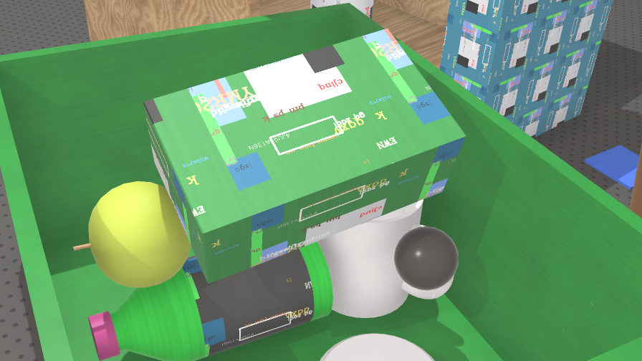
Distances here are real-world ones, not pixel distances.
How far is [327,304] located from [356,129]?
152 millimetres

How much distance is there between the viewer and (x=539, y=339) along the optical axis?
0.462 metres

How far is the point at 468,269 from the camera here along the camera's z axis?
51.9cm

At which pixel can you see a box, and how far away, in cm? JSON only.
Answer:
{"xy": [299, 150], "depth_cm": 39.2}

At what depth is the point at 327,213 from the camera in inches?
15.95

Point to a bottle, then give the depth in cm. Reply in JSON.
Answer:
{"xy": [216, 309], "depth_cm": 46.0}

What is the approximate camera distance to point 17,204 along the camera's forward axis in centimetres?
36.3

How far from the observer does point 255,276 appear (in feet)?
1.554

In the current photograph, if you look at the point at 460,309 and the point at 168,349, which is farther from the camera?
the point at 460,309

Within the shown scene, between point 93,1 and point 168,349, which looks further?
point 93,1

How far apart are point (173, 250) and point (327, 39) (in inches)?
10.33

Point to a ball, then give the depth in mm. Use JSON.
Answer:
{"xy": [425, 258], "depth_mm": 452}

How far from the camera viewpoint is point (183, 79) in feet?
1.857

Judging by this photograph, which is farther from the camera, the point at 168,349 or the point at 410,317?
the point at 410,317

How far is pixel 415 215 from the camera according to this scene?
0.496m

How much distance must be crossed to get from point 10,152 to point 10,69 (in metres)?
0.124

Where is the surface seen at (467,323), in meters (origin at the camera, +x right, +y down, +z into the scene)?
(0.112, 0.109, 0.534)

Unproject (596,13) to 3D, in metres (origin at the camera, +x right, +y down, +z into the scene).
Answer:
(0.284, -0.172, 0.722)

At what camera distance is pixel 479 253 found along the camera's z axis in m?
0.501

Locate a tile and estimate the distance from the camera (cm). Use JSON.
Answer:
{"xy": [616, 165], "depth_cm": 72.3}

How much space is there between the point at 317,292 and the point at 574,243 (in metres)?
0.175
